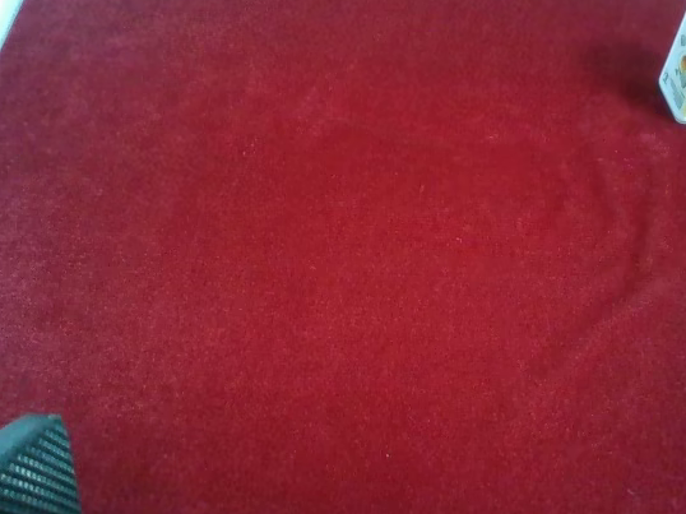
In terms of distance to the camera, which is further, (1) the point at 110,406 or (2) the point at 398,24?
(2) the point at 398,24

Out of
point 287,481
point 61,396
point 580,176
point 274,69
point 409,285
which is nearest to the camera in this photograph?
point 287,481

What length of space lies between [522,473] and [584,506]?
0.101 ft

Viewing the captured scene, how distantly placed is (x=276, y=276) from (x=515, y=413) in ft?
0.483

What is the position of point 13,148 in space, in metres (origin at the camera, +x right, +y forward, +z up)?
(-0.198, 0.483, 0.065)

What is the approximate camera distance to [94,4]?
0.557m

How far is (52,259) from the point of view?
43.7 cm

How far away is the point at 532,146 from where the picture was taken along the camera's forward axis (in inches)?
18.86

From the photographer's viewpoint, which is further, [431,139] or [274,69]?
[274,69]

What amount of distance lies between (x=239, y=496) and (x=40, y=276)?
169 mm

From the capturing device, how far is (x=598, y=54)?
52.4 centimetres

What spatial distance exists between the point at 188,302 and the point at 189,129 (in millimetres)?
126

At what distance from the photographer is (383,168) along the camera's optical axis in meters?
0.471

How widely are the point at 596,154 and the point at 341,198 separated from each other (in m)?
0.159

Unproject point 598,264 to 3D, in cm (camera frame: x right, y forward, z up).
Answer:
(14.2, 42.9, -0.4)

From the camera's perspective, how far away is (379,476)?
36.3 centimetres

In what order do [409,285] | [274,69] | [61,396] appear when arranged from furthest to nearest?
[274,69] > [409,285] > [61,396]

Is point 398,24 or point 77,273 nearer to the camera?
point 77,273

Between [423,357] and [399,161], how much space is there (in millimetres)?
134

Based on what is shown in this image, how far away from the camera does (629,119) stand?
491 millimetres

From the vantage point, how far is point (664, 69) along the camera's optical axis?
0.496m

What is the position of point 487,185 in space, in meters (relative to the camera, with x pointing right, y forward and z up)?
(0.086, 0.462, 0.043)

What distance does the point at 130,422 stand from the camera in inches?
15.03
